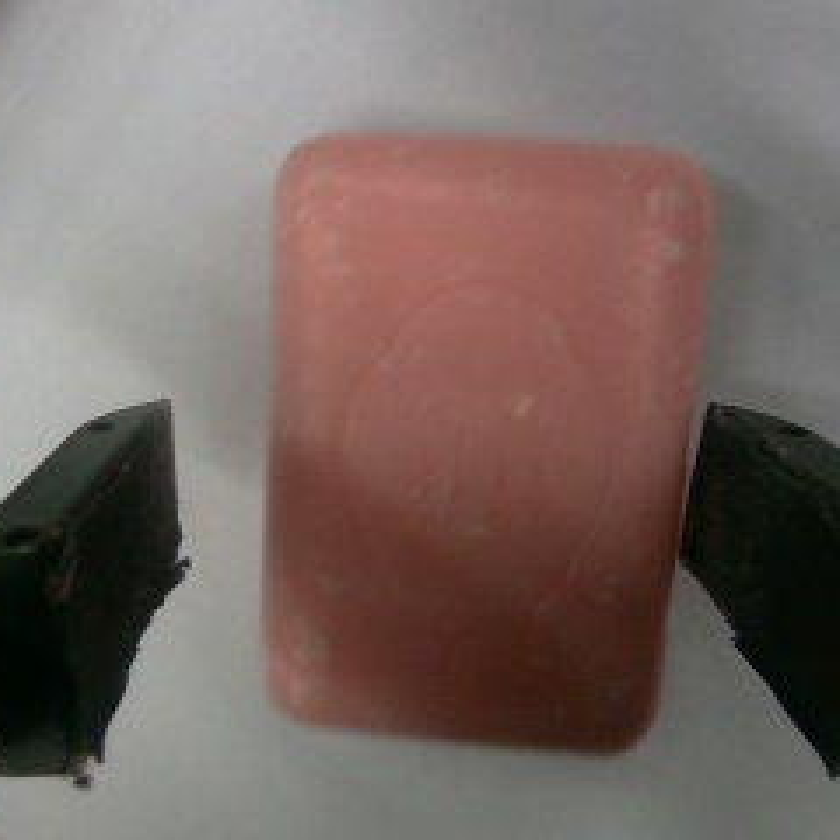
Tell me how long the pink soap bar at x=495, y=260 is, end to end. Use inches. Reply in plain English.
It comes to about 2.9 inches.
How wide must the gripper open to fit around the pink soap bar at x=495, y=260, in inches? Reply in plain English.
2.0 inches
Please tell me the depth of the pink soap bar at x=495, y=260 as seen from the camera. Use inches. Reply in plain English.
It's 3.5 inches away.
